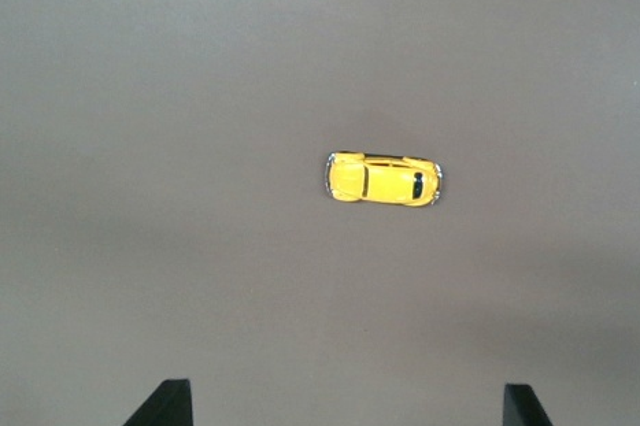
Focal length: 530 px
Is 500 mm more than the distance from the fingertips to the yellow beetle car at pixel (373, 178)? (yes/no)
Yes.
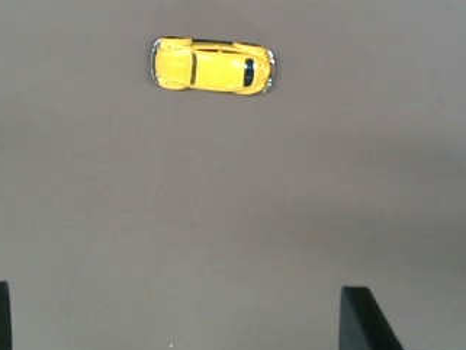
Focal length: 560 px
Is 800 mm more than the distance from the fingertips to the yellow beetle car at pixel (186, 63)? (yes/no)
Yes.
